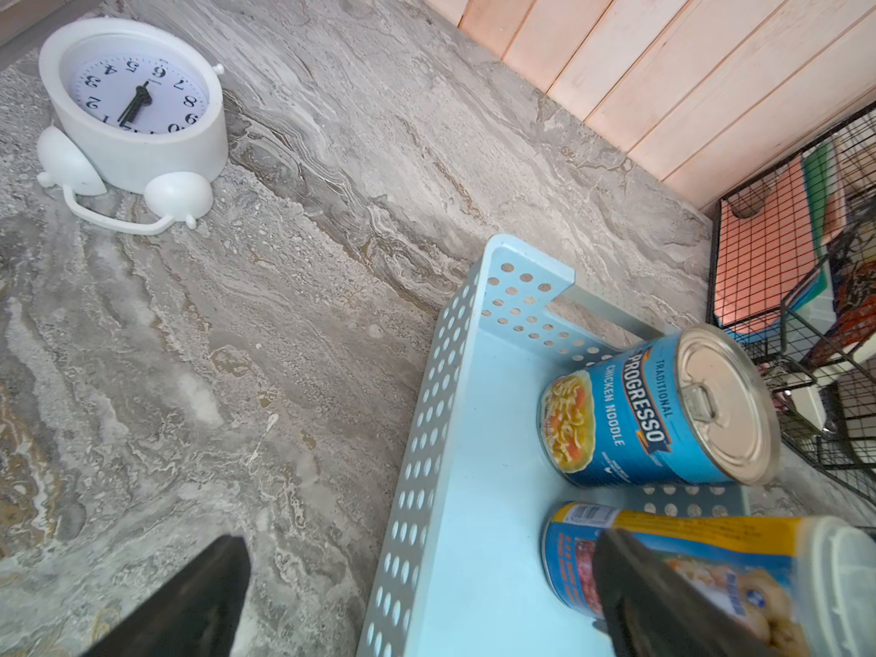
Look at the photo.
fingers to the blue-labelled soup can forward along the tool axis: 9.1cm
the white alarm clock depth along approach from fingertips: 19.3cm
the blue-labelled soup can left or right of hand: right
